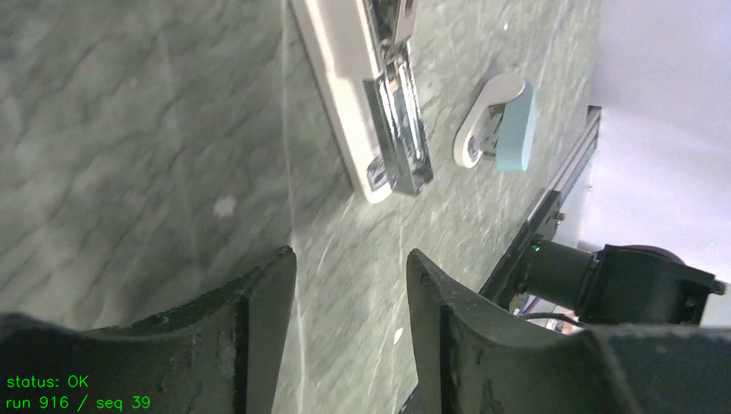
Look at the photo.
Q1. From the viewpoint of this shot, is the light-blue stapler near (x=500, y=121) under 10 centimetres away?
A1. no

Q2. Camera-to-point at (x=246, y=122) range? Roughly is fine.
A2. about 12 centimetres

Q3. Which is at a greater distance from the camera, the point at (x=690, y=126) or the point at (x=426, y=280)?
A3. the point at (x=690, y=126)

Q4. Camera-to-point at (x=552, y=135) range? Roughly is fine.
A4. about 40 centimetres

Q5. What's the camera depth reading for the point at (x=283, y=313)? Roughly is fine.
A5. about 12 centimetres

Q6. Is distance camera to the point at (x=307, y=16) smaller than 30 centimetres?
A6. yes

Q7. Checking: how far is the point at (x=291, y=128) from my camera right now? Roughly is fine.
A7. about 14 centimetres

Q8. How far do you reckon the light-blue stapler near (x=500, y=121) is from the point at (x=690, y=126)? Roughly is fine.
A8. about 43 centimetres

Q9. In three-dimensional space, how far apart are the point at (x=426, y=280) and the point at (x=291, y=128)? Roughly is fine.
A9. about 8 centimetres

